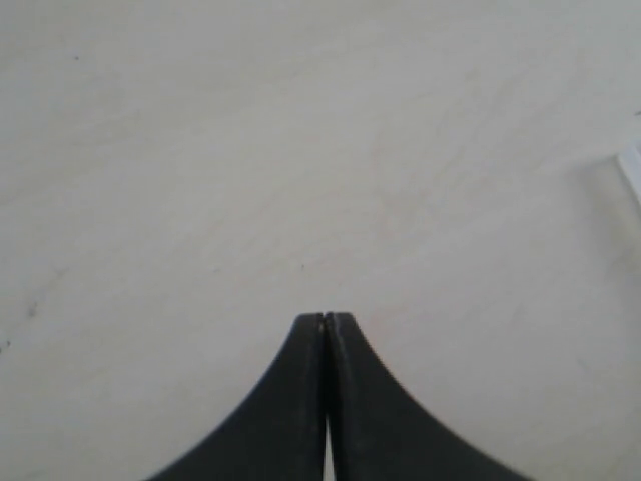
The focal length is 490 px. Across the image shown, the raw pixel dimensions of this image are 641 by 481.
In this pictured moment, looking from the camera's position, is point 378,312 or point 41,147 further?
point 41,147

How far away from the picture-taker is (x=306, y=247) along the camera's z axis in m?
0.229

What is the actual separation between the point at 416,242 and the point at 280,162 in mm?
74

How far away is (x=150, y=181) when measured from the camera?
242 mm

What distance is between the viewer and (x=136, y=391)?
0.223 metres

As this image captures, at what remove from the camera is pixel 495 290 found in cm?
21.8

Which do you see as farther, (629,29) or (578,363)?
(629,29)

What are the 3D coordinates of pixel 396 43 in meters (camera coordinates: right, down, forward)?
(0.038, -0.086, 0.245)

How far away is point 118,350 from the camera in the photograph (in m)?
0.227

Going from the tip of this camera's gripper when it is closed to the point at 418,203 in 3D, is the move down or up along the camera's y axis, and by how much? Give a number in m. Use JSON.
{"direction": "up", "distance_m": 0.038}

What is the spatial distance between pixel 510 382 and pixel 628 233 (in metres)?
0.083

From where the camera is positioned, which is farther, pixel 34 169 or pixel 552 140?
pixel 34 169

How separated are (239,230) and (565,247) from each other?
5.78 inches

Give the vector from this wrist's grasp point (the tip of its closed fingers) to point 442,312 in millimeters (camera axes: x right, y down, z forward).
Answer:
(53, 10, 98)

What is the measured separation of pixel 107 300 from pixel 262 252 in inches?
3.00

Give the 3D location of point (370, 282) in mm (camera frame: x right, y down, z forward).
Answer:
(23, 29, 223)

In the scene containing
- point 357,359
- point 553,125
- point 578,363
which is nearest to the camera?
point 357,359

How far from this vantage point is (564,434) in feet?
0.672

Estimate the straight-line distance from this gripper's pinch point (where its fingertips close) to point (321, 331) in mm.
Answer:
18

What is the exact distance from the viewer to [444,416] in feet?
0.689

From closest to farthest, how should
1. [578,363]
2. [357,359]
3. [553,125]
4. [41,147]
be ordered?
1. [357,359]
2. [578,363]
3. [553,125]
4. [41,147]

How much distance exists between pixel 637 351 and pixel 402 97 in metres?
0.150

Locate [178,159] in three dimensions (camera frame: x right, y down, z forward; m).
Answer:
(-0.069, -0.029, 0.243)

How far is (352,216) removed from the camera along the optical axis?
23.0cm

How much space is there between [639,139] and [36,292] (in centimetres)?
28.8

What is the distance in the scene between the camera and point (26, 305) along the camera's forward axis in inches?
9.28

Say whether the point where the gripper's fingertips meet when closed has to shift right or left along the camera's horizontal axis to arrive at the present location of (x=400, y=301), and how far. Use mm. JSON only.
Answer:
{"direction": "right", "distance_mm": 35}
